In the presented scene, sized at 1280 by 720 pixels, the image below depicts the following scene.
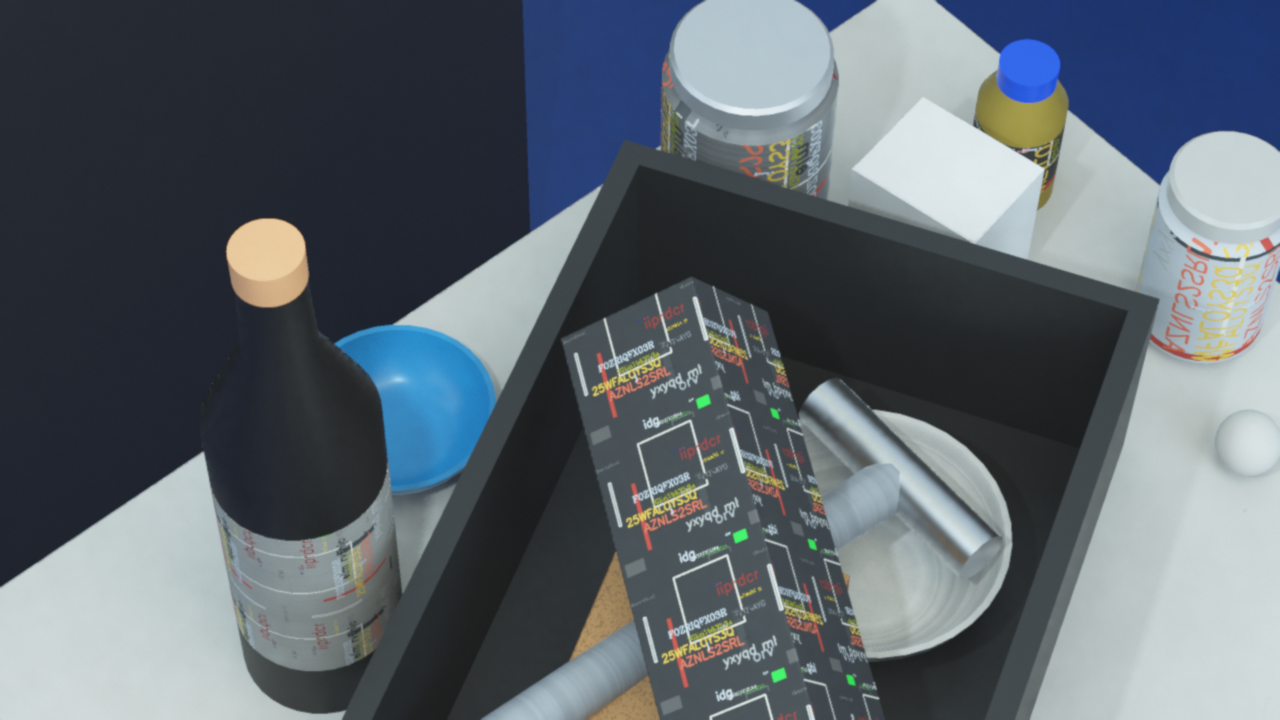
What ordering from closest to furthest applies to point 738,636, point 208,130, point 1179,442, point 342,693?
point 738,636 < point 342,693 < point 1179,442 < point 208,130

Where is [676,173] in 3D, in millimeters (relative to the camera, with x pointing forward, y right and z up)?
(1433, 17, 87)

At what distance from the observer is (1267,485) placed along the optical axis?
147.9cm

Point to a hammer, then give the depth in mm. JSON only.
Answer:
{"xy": [848, 515], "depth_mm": 1385}

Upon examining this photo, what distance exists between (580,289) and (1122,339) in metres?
0.25

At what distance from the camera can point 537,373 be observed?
4.483ft

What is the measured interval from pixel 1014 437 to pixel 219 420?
1.402ft

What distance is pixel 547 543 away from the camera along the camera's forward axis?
4.766 feet

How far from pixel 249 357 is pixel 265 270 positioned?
0.06 meters

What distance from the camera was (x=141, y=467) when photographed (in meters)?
2.14

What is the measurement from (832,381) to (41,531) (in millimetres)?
853

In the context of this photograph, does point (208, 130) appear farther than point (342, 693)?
Yes

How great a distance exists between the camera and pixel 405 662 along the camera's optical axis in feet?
4.24

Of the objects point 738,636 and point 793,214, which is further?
point 793,214

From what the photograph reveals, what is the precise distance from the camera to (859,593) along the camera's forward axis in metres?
1.43

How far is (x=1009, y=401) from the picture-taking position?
4.846 feet

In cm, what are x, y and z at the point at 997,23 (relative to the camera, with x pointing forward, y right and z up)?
(257.0, 29.9, 28.2)

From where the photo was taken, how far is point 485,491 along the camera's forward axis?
1.34m
